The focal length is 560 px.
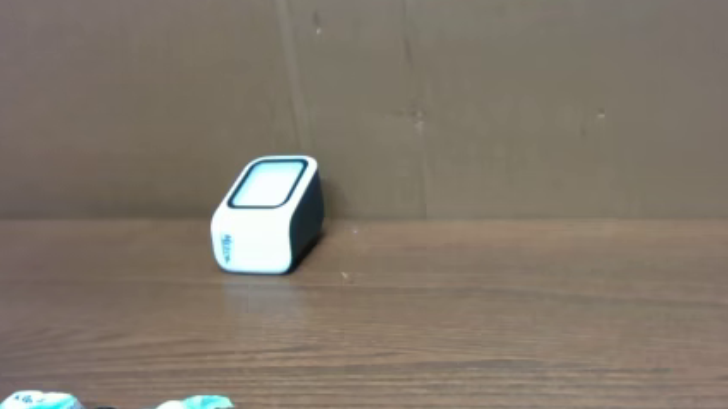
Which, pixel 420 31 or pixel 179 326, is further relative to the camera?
pixel 420 31

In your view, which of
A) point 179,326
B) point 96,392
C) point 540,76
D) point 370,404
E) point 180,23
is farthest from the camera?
point 180,23

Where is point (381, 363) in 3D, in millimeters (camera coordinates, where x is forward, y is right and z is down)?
(412, 13, 120)

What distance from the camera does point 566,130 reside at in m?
0.569

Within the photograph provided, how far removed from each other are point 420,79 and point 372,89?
0.057m

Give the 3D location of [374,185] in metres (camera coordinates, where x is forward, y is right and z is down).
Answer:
(0.671, 0.014, -0.022)

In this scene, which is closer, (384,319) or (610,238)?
(384,319)

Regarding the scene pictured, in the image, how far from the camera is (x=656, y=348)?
37.6 cm

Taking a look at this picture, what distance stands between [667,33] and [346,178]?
0.376 metres

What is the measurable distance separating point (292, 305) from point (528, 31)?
35.1 cm

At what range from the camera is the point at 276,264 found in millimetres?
571

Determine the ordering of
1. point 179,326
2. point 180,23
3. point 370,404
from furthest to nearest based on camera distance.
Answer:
1. point 180,23
2. point 179,326
3. point 370,404

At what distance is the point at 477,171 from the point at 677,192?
0.213 m

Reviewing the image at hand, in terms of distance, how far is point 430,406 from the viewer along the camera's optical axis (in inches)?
14.24

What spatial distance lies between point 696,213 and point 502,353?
308 millimetres

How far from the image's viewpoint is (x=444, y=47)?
58.0 centimetres

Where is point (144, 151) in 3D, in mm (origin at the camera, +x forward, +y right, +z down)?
(779, -290, -70)

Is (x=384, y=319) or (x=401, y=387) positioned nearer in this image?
(x=401, y=387)

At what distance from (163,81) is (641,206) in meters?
0.584

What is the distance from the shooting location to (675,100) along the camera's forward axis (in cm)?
52.0

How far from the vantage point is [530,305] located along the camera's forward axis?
1.480ft

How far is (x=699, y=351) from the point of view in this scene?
0.364 m

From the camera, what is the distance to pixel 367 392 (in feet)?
1.260
